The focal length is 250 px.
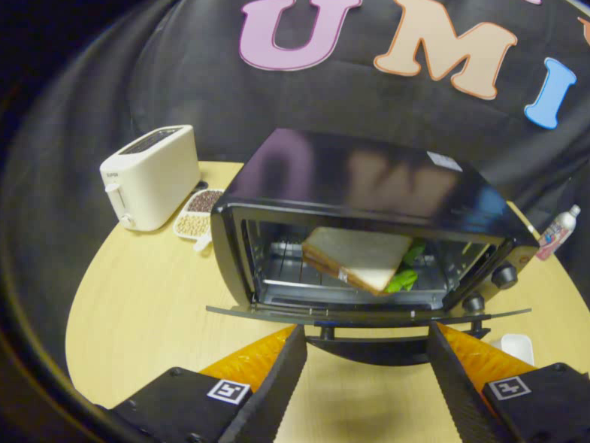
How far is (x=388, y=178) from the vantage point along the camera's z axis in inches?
9.82

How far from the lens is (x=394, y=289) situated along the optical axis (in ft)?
0.804

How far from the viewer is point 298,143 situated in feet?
1.023

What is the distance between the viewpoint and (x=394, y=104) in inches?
21.02

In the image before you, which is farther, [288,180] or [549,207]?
[549,207]

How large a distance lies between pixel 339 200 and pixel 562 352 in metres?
0.524

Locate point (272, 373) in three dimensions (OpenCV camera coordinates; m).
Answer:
(-0.015, 0.073, 0.087)

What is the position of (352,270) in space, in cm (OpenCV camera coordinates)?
(6.1, 6.1, 25.6)

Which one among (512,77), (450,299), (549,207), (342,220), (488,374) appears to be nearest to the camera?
(488,374)

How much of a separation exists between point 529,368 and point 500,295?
41.2 cm

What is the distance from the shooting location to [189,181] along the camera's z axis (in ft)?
1.680

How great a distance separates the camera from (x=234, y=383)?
0.239ft

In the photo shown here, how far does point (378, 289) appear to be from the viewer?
0.782ft

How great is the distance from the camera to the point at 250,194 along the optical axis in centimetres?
20.6

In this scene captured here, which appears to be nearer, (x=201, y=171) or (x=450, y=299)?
(x=450, y=299)

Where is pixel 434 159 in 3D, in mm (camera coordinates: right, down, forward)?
(199, -111, 314)

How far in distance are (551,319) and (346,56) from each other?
2.760 feet

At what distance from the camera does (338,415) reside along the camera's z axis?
191 mm

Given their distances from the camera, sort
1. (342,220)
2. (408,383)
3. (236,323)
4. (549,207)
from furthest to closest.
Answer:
1. (549,207)
2. (236,323)
3. (408,383)
4. (342,220)

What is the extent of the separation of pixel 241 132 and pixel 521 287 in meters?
0.840

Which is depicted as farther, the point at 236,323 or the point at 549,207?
the point at 549,207

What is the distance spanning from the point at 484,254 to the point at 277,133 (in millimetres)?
329

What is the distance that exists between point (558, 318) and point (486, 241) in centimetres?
41.0
